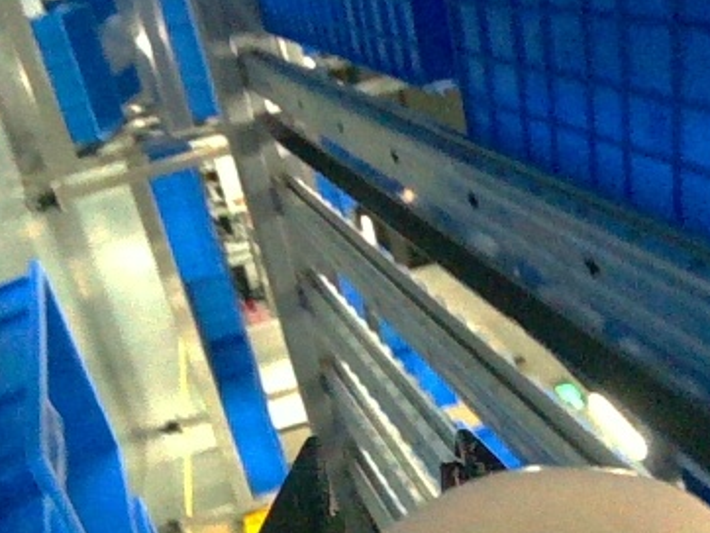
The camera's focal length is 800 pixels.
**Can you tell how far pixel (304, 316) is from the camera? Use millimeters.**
1161 mm

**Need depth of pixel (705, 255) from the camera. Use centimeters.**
37.4 cm

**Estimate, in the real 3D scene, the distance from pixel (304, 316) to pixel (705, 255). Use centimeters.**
82.6 cm

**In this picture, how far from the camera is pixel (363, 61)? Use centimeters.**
70.0 cm

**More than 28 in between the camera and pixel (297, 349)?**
Yes

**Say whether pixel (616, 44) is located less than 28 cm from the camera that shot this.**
No

